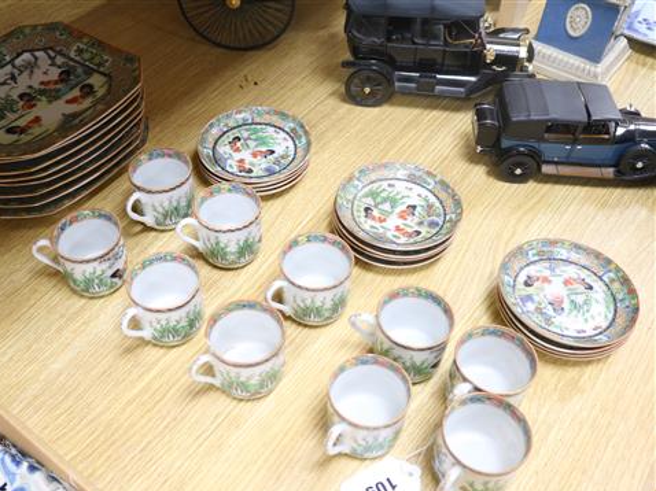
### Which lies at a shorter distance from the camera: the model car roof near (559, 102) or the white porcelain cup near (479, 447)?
The white porcelain cup

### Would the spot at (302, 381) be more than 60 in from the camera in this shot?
No

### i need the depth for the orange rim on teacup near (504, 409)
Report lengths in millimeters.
Roughly 762 mm

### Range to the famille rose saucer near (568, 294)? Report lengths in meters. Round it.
Roughly 0.86 m

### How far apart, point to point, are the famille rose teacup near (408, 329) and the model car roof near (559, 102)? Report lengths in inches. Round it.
Roughly 10 in

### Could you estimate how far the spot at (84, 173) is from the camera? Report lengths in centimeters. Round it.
Roughly 93 cm

